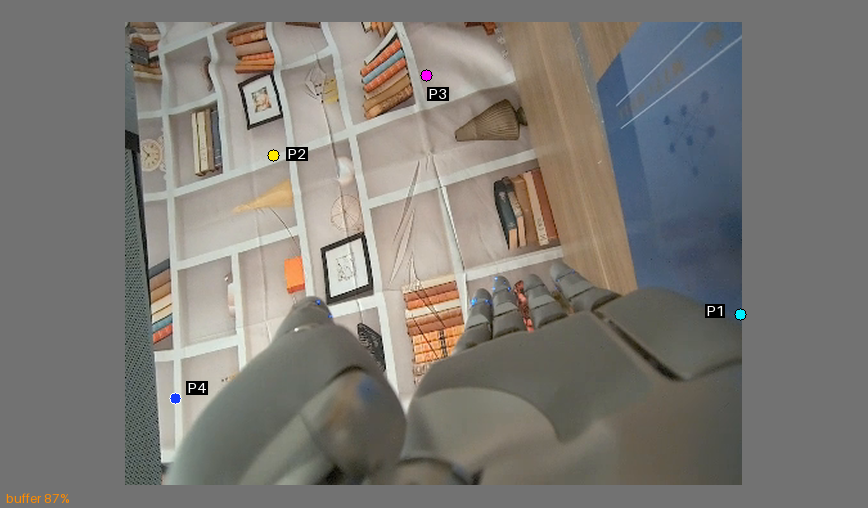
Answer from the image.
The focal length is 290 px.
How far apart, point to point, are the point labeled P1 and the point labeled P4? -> 86.6cm
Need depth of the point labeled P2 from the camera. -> 66.6cm
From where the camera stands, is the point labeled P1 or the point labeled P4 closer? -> the point labeled P1
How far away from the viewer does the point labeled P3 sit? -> 58.8cm
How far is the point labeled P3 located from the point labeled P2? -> 36.3cm
